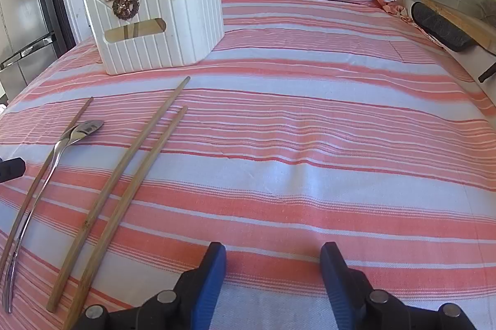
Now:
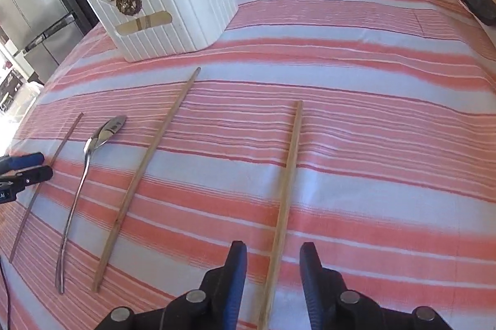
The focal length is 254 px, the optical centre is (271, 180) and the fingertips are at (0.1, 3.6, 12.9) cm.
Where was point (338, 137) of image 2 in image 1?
[341, 138]
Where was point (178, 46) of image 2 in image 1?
[166, 59]
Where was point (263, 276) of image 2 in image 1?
[277, 276]
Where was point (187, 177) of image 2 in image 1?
[178, 176]
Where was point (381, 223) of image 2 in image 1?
[402, 213]
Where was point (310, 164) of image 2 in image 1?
[318, 161]
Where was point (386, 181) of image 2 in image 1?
[398, 175]
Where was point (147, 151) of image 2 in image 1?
[127, 151]
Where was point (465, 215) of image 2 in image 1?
[475, 202]
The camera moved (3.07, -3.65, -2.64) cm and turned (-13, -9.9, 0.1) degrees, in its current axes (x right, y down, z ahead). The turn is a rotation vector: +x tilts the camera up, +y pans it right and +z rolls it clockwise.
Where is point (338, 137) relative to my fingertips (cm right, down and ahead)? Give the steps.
In image 1: (341, 138)
Lens distortion: small
Corrected for the turn = (341, 138) rotated by (13, 9.9, -0.1) degrees = (398, 70)
Disparity in y = 70 - 137 = -67 px
Pixels from centre = 70 - 180 = -110 px
Depth = (focal length * move down - pixels from centre * move ahead) / disparity = (254 * (-3.65) - (-110) * (-2.64)) / (-67) = (-927.1 - 290.4) / (-67) = -1217.5 / (-67) = 18.2 cm
Right of the camera ~ 4.9 cm
Down from the camera ~ -3.2 cm
From the fingertips = (right, down, depth) - fingertips = (4.9, -3.2, 18.2) - (0.1, 3.6, 12.9) = (4.8, -6.8, 5.3) cm
Between the fingers? no
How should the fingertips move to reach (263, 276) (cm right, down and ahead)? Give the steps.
In image 1: (277, 276)
Lens distortion: small
Corrected for the turn = (277, 276) rotated by (13, 9.9, -0.1) degrees = (320, 215)
Disparity in y = 215 - 276 = -61 px
Pixels from centre = 215 - 180 = 35 px
Depth = (focal length * move down - pixels from centre * move ahead) / disparity = (254 * (-3.65) - 35 * (-2.64)) / (-61) = (-927.1 - (-92.4)) / (-61) = -834.7 / (-61) = 13.7 cm
Right of the camera ~ -0.4 cm
Down from the camera ~ 5.4 cm
From the fingertips = (right, down, depth) - fingertips = (-0.4, 5.4, 13.7) - (0.1, 3.6, 12.9) = (-0.5, 1.8, 0.8) cm
Between the fingers? no
